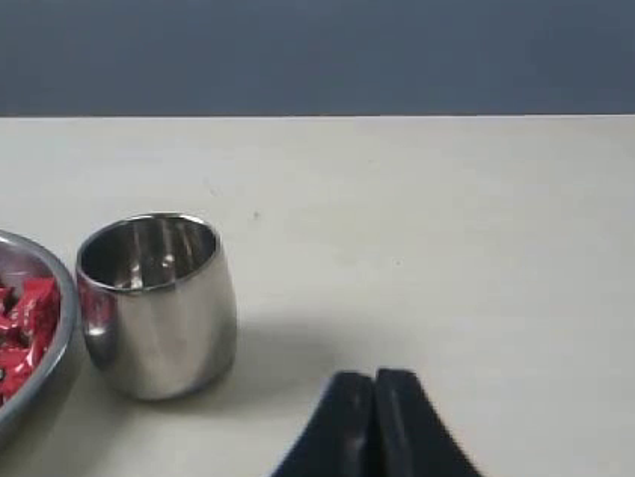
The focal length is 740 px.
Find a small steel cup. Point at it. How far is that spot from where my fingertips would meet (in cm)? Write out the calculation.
Where the fingertips would meet: at (373, 422), depth ≈ 12.0 cm
Small steel cup: at (157, 301), depth ≈ 33.3 cm
Forward = object depth - fingertip depth = 33.3 - 12.0 = 21.3 cm
Right of the fingertips ≈ -9.8 cm
Down from the fingertips ≈ 0.2 cm
Total distance = √(forward² + right² + down²) = √(21.3² + (-9.8)² + 0.2²) = 23.4 cm
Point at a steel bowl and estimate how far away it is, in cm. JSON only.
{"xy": [12, 255], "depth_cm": 43.3}
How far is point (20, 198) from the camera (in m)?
0.552
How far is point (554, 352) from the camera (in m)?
0.412
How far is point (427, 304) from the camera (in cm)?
44.7
